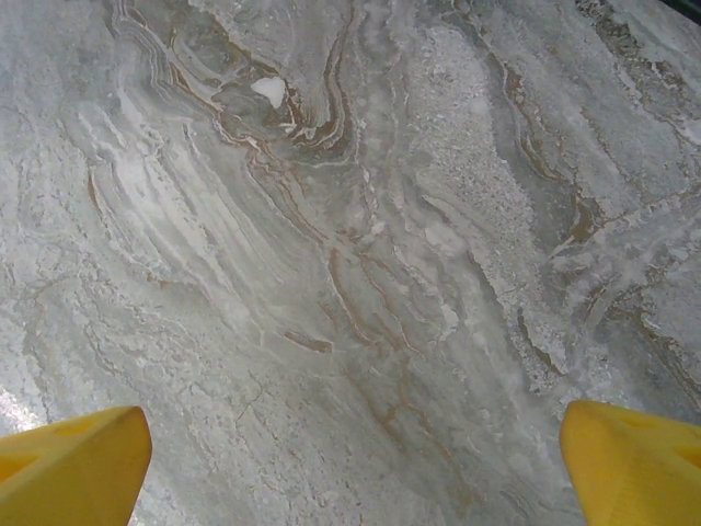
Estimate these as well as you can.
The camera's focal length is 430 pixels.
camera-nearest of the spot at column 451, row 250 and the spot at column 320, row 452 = spot at column 320, row 452
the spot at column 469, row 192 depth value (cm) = 24.6
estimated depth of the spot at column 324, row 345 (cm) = 21.1
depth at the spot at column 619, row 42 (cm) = 29.3
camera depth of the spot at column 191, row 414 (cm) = 19.5
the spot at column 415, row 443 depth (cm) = 20.3
